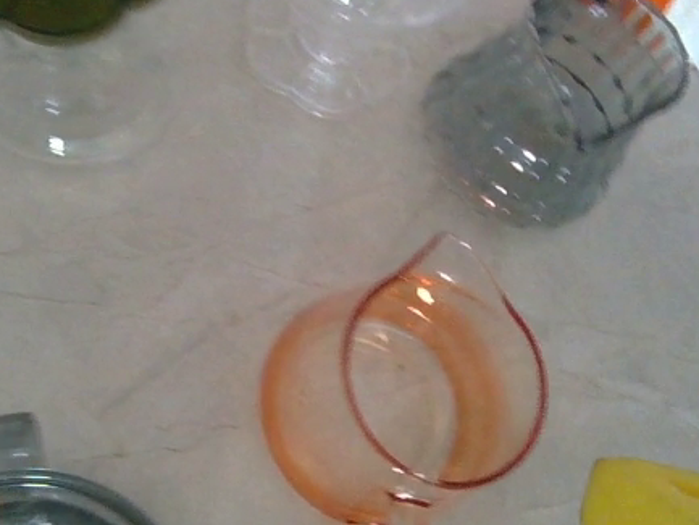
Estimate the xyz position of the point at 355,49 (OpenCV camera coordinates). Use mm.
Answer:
(3, -124, 370)

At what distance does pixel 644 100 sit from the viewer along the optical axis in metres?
0.286

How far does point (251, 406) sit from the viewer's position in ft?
0.918

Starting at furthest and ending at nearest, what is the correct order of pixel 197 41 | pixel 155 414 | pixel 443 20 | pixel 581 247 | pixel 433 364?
1. pixel 443 20
2. pixel 581 247
3. pixel 197 41
4. pixel 433 364
5. pixel 155 414

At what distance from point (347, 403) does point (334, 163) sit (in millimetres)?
126

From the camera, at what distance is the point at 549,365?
33.2 centimetres

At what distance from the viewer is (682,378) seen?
351 millimetres

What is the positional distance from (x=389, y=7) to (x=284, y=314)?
0.188 metres

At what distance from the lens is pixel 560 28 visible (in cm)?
28.8

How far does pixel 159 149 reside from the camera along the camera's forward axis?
1.023 ft

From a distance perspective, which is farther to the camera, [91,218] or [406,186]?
[406,186]

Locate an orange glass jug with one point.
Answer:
(406, 399)

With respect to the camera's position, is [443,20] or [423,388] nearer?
[423,388]

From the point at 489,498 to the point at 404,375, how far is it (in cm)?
6.6

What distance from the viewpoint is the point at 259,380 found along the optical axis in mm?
285

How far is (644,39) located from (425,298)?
0.154 metres

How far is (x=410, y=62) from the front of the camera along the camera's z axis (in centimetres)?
37.8

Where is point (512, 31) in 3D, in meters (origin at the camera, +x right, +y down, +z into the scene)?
(0.073, -0.104, 0.294)
